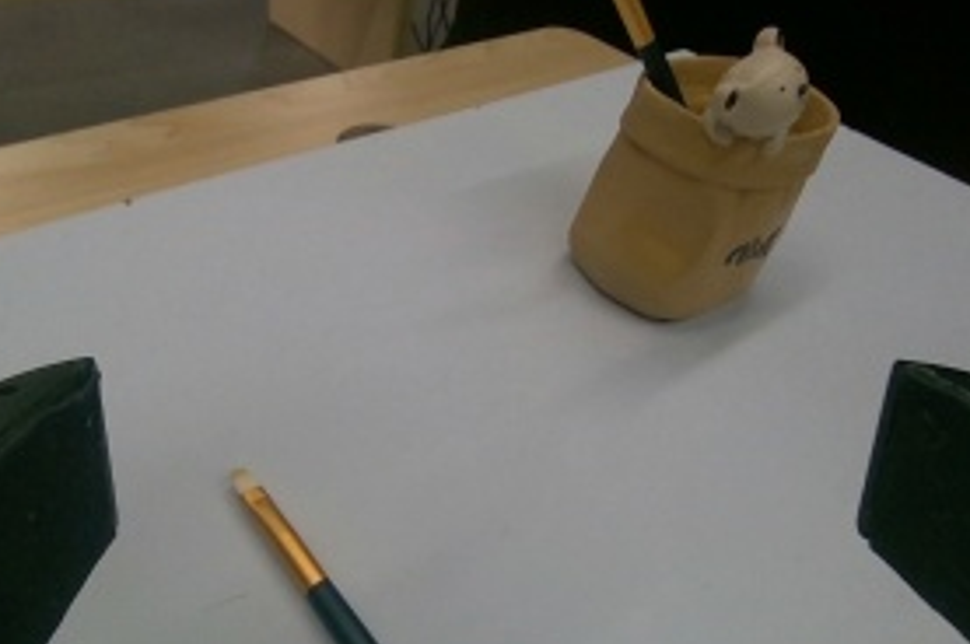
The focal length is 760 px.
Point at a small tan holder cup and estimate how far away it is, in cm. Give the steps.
Location: (688, 204)
Opposite edges: (612, 144), (778, 226)
Apparent span = √((778 - 612)² + (226 - 144)²) = 185 px
Real span ≈ 6.7 cm
Depth = focal length · real span / apparent span = 760 · 6.7 / 185 = 27.5 cm
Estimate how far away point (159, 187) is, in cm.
35.3
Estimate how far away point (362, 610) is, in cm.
19.3
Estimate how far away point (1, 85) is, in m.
1.777
